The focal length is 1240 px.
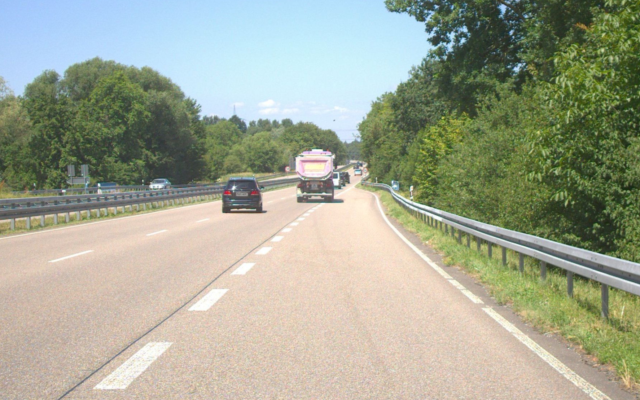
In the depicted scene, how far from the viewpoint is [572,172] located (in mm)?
20018

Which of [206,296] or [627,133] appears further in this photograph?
[627,133]

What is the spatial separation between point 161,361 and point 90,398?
1866mm

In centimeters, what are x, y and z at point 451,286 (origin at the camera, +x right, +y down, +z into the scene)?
(199, 130, 1870)

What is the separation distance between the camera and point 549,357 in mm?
11205

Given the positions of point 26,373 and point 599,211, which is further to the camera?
point 599,211

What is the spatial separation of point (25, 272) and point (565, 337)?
453 inches

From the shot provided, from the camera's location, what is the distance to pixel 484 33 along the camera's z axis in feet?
140

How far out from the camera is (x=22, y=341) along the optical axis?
12.1 meters

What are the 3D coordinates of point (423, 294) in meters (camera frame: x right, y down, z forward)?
(1.47, 1.33, 17.54)

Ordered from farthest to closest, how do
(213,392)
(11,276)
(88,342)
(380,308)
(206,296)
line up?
(11,276), (206,296), (380,308), (88,342), (213,392)

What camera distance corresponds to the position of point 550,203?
21.3 m

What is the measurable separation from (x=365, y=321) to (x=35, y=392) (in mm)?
5534

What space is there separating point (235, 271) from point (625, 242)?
672cm

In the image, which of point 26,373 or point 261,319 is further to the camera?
point 261,319

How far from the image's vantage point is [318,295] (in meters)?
17.2

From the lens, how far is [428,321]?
14.1 m

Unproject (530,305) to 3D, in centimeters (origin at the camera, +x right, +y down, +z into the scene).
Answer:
(254, 126, 1495)

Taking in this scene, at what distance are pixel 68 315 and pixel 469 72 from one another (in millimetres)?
24869

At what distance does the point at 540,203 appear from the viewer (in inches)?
859

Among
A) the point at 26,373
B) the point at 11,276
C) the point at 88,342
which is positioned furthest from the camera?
the point at 11,276

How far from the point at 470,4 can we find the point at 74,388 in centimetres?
3096

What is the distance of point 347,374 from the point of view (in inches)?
398
